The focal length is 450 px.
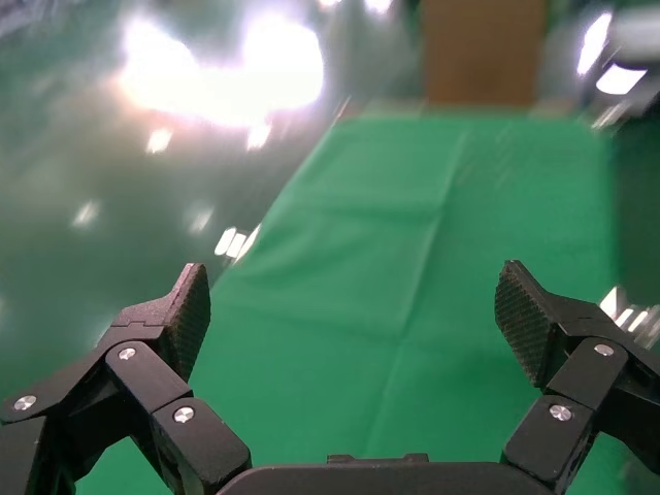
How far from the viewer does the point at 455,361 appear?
1.801 ft

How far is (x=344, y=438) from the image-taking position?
502 millimetres

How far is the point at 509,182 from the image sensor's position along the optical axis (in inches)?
29.27

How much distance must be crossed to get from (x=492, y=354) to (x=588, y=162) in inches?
16.10

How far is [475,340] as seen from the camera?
0.565 m

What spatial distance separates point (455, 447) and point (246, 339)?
0.290m

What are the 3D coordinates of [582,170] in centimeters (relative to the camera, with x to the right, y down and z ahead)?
(41.3, -12.6, 73.9)

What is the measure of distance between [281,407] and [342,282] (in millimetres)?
199

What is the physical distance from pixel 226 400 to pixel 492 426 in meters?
0.312

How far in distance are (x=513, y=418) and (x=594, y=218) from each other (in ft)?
1.138

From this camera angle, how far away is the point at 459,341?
0.566 metres

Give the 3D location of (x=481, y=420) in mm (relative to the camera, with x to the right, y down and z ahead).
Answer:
(168, 193, 498)

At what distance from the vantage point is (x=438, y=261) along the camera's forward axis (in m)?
0.653

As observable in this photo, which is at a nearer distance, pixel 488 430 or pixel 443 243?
pixel 488 430

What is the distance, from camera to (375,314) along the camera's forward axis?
1.996ft

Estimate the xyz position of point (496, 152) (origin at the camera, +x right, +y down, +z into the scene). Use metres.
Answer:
(0.294, -0.168, 0.798)

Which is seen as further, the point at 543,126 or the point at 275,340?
the point at 543,126

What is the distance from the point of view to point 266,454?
49.9 centimetres

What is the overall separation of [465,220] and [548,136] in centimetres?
26.3

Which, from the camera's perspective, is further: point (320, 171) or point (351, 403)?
point (320, 171)

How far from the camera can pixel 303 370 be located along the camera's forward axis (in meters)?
0.564
